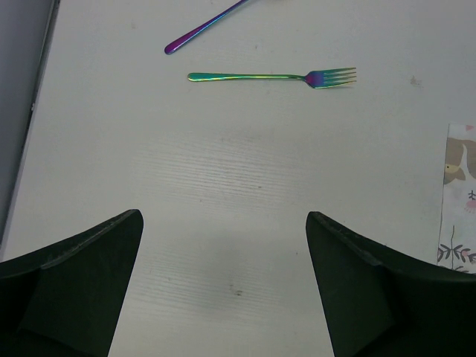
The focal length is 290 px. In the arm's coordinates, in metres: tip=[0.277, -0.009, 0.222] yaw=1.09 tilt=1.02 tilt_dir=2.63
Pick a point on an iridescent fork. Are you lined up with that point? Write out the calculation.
Iridescent fork: pixel (271, 76)
Where the gripper would land if it went straight down: (221, 220)
Gap right in the image ~ 0.063 m
Gap up in the image ~ 0.183 m
Image right, in the arm's axes = (cos(yaw), sin(yaw)) = (cos(1.09), sin(1.09)) = (0.462, 0.887)
Image up, in the arm's axes = (-sin(yaw), cos(yaw)) = (-0.887, 0.462)
Move = gap right * image right + gap up * image up = 0.063 * (0.462, 0.887) + 0.183 * (-0.887, 0.462) = (-0.133, 0.140) m
New position = tip + move = (0.277, -0.009) + (-0.133, 0.140) = (0.144, 0.131) m
Distance to move = sqrt((-0.133)**2 + 0.140**2) = 0.193 m
Lined up (within 0.02 m)? 0.193 >= 0.02, so no
